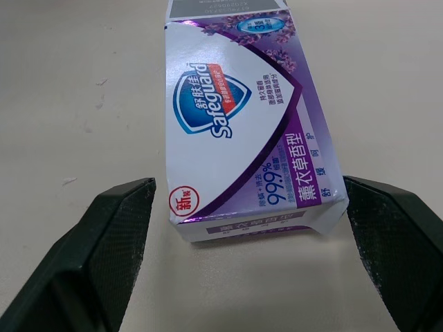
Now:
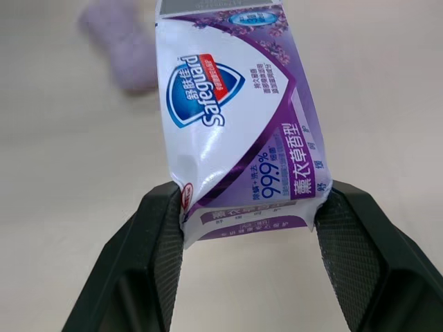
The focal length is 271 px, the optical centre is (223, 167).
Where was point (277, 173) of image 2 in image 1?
moved
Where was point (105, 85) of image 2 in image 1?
[159, 100]
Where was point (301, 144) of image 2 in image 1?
moved
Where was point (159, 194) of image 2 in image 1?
on the gripper
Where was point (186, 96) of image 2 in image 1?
moved
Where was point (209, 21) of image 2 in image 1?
moved
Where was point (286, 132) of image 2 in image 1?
moved
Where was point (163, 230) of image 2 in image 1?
on the gripper
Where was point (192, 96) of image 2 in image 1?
moved
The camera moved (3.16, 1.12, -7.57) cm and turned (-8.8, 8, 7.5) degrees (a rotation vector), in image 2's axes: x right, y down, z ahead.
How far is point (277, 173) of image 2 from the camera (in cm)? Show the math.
In image 1: it moved, so can't triangulate
Depth ≈ 7.8 cm
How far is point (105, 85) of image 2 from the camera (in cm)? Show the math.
In image 1: (159, 100)
Lens distortion: small
Corrected for the turn = (159, 100) rotated by (8.8, -8, -7.5) degrees = (101, 62)
Shift in y = 62 - 85 = -23 px
Pixels from centre = 62 - 167 = -105 px
Depth = (focal length · move down - pixels from centre · move ahead) / shift = (271 · 1.12 - (-105) · (-7.57)) / (-23) = (303.52 - 794.85) / (-23) = -491.33 / (-23) = 21.4 cm
